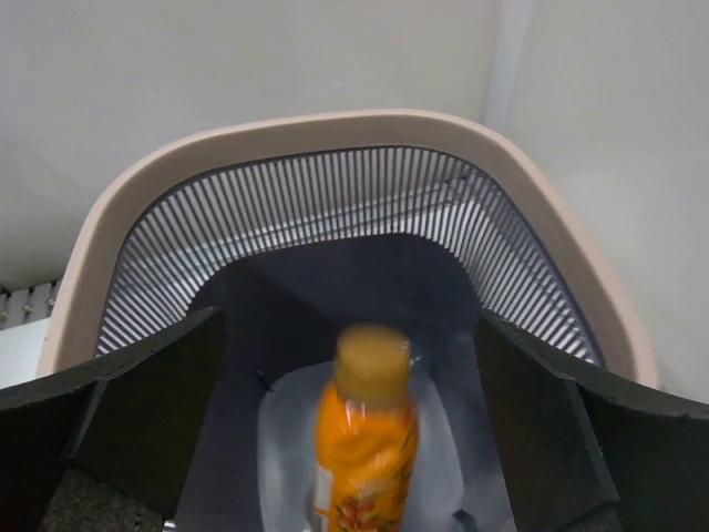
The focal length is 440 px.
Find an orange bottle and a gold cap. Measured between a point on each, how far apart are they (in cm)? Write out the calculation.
Orange bottle: at (368, 429), depth: about 27.5 cm
Gold cap: at (372, 351), depth: about 27.3 cm
Offset across the image: about 5.0 cm
Depth offset = 27.5 - 27.3 = 0.2 cm
Distance = sqrt(offset across the image^2 + depth offset^2) = sqrt(5.0^2 + 0.2^2) = 5.0 cm
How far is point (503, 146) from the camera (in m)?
0.249
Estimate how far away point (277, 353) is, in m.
0.445
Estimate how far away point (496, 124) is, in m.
0.664
